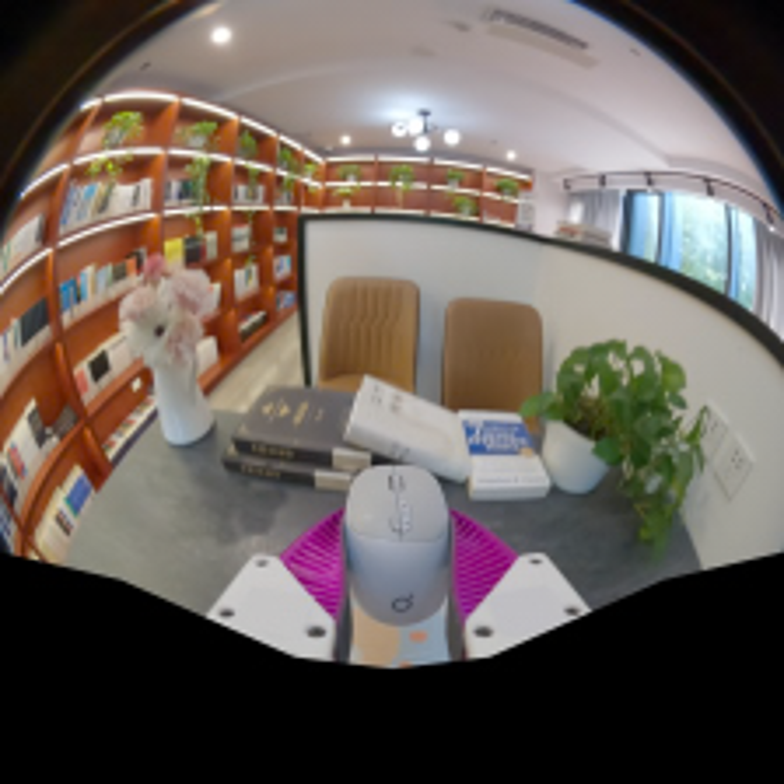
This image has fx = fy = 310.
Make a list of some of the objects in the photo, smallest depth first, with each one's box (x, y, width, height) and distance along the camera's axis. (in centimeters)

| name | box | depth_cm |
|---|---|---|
| white flower vase | [542, 420, 67, 74] | 43.6 |
| black hardcover book | [220, 444, 134, 50] | 45.7 |
| white book | [343, 374, 126, 109] | 48.4 |
| white book | [458, 410, 92, 90] | 49.2 |
| white flower vase | [150, 360, 64, 84] | 49.5 |
| black hardcover book | [234, 385, 151, 87] | 49.5 |
| brown leather chair | [441, 298, 101, 115] | 104.5 |
| brown leather chair | [318, 276, 102, 116] | 131.6 |
| green potted plant | [494, 178, 28, 22] | 357.5 |
| green potted plant | [444, 168, 22, 21] | 366.5 |
| green potted plant | [388, 164, 25, 42] | 371.2 |
| green potted plant | [336, 164, 24, 18] | 373.3 |
| green potted plant | [452, 196, 28, 21] | 387.2 |

